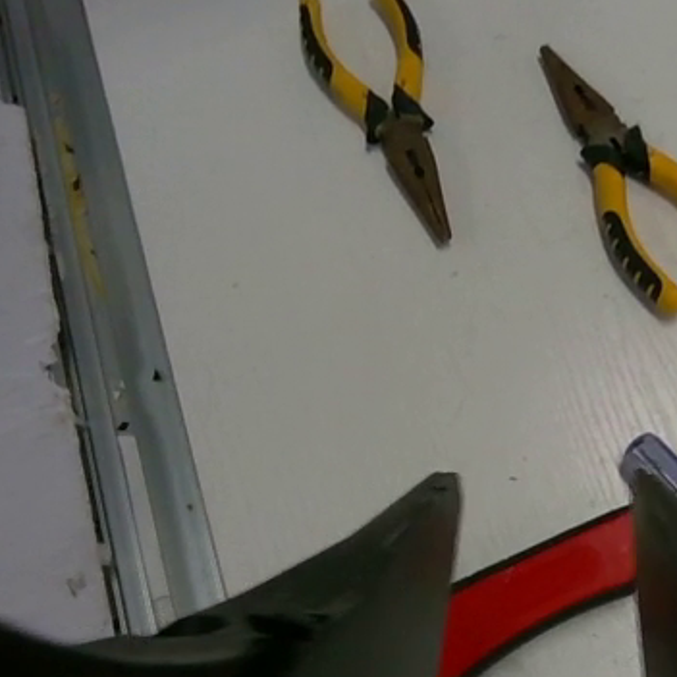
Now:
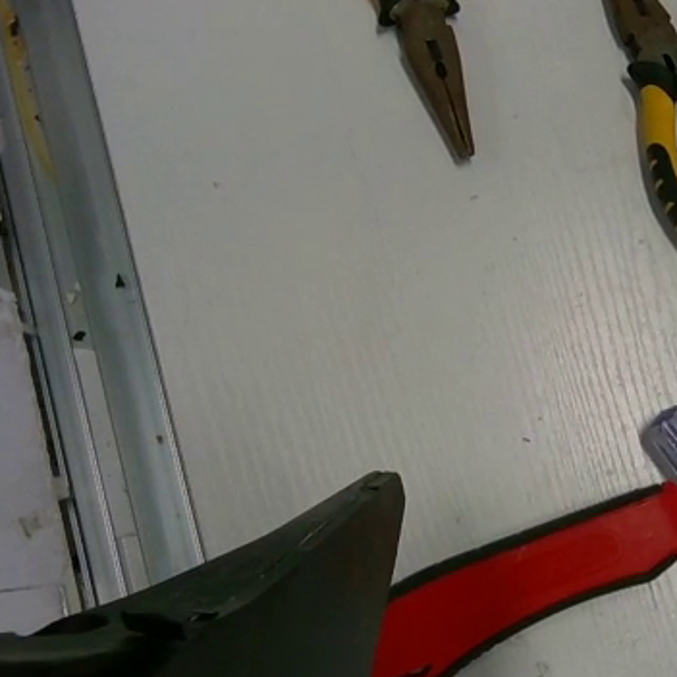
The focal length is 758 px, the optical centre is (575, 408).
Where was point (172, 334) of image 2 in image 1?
[199, 413]
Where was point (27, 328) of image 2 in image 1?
[79, 421]
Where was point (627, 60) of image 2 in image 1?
[580, 147]
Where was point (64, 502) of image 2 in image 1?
[107, 568]
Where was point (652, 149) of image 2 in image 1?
[607, 216]
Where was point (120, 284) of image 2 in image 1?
[157, 378]
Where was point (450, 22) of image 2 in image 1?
[426, 134]
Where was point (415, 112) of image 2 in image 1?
[401, 210]
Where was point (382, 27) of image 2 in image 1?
[370, 145]
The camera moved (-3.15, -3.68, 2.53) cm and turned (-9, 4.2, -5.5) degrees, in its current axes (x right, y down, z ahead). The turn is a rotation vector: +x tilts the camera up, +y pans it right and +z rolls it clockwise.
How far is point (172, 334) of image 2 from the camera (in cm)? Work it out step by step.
In image 1: (199, 413)
Lens distortion: small
Corrected for the turn = (199, 413) rotated by (9, -4.2, 5.5) degrees = (128, 250)
Disparity in y = 250 - 334 = -84 px
Pixels from centre = 250 - 408 = -158 px
Depth = (focal length × move down - pixels from centre × move ahead) / disparity = (758 × (-3.68) - (-158) × 2.53) / (-84) = (-2789.44 - (-399.74)) / (-84) = -2389.7 / (-84) = 28.4 cm
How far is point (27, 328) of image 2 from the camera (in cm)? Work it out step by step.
In image 1: (79, 421)
Lens distortion: too large to triangulate
Estimated depth ≈ 27.9 cm
